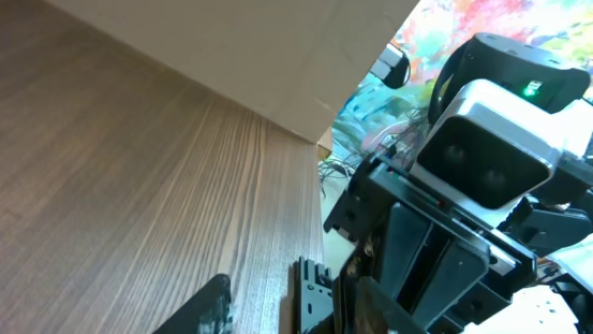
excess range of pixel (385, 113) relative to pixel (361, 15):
181.9 cm
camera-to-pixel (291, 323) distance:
48.1 cm
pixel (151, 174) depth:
53.6 cm
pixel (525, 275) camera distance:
16.9 cm
